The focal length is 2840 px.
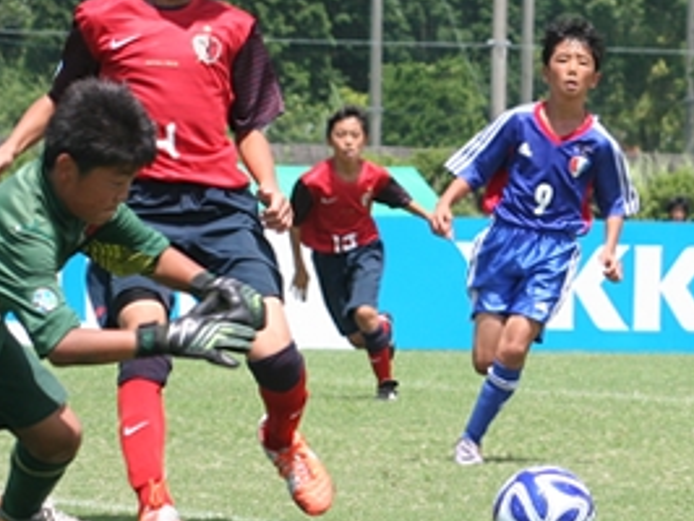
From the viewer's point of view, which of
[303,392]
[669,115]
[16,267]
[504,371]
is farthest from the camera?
[669,115]

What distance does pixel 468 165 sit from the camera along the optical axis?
1435cm

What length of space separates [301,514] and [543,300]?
13.2ft

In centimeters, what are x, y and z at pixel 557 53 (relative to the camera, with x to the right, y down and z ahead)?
(102, -100, 1374)

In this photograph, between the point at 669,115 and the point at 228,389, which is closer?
the point at 228,389

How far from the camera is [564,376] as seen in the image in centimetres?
2211

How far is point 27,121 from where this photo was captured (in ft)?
30.7

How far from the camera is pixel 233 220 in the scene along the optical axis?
9.47m

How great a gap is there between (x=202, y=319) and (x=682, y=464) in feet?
18.3

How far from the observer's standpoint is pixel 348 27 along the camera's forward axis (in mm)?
44678

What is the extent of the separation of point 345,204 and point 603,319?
803 centimetres

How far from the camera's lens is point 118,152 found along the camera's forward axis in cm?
797

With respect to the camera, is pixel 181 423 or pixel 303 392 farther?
pixel 181 423

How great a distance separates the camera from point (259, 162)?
9842mm

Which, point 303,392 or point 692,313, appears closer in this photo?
point 303,392

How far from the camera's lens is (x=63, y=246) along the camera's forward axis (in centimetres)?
821

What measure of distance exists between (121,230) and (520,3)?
33.4 m

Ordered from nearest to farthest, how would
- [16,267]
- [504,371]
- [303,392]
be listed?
[16,267]
[303,392]
[504,371]

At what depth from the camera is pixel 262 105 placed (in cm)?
975

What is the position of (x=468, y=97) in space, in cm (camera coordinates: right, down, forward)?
(174, -234, 4079)

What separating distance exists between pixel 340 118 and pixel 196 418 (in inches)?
177

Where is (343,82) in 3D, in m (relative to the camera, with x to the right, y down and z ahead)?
(-0.06, -2.66, 42.41)

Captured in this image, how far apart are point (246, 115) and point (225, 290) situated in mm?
1836
